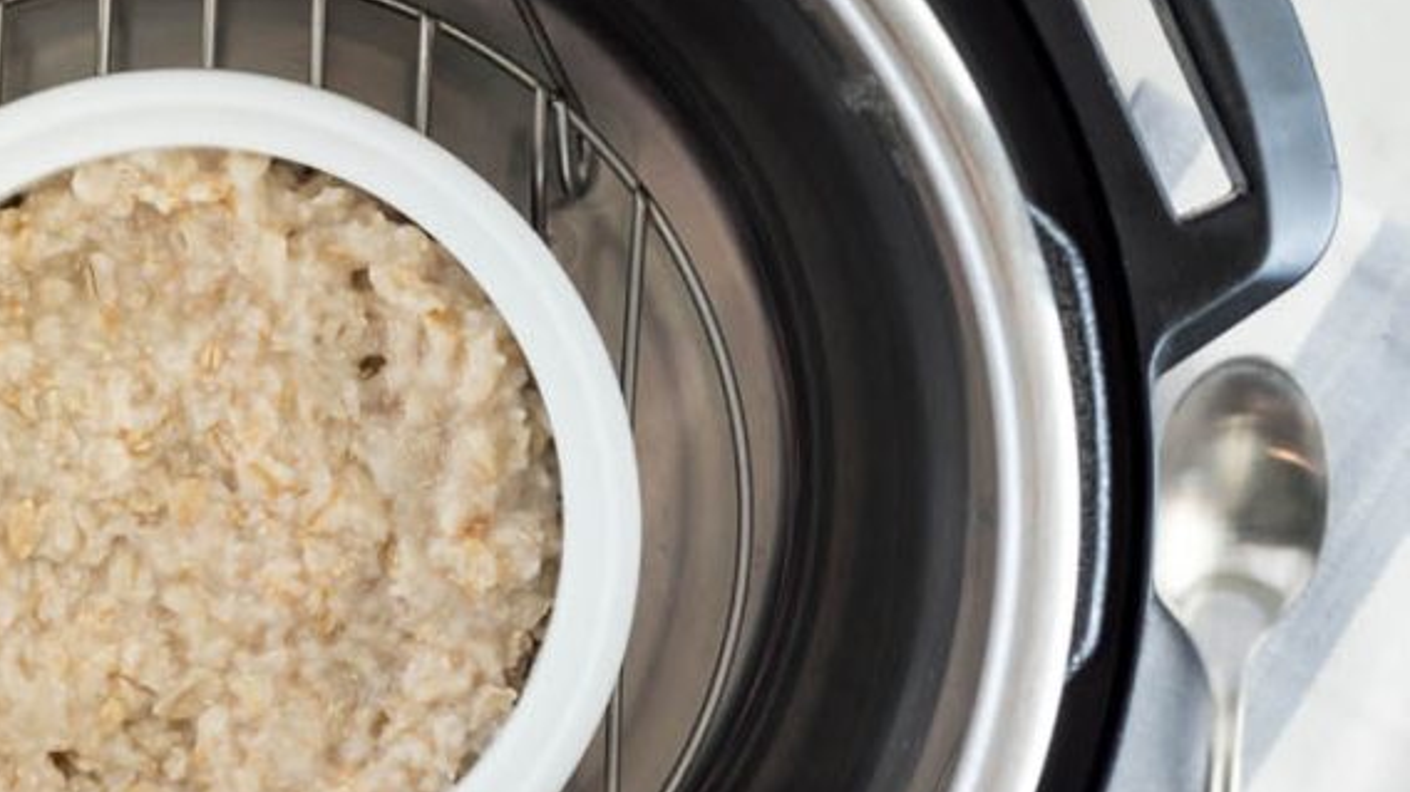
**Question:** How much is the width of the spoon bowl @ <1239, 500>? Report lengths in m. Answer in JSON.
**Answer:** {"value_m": 0.027}

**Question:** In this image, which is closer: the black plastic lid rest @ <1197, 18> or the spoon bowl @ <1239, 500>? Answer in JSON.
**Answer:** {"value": "black plastic lid rest"}

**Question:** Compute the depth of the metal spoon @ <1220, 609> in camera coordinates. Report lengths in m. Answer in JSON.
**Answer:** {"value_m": 0.684}

